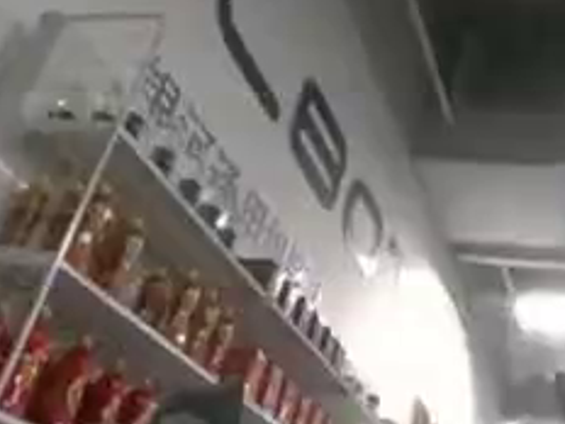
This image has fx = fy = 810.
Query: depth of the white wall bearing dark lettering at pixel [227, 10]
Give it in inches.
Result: Maybe 117.2 in.
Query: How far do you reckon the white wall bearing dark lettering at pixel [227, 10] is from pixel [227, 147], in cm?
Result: It's about 49.6 cm.
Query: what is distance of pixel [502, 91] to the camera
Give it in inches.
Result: I'd estimate 211.2 in.
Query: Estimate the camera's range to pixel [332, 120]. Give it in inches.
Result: Maybe 157.5 in.
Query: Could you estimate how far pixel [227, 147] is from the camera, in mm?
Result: The camera is 3030 mm from pixel [227, 147].
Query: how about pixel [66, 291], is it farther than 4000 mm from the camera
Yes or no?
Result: No.
